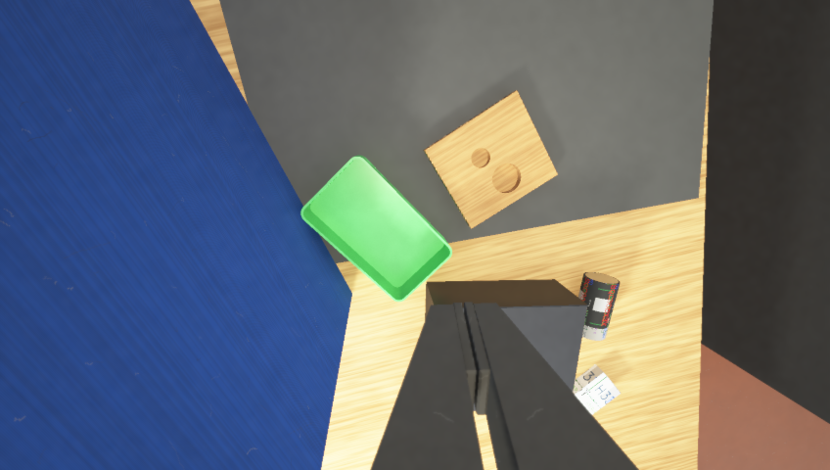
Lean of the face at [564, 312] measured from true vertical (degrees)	90
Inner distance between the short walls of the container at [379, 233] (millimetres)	116
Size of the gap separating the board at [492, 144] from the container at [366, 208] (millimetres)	26
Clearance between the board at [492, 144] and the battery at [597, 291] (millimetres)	106
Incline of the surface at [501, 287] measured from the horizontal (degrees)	90
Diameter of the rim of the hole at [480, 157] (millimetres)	17
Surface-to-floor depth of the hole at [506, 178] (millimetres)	8
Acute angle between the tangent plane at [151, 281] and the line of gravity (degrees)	0
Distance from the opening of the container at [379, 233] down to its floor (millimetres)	29
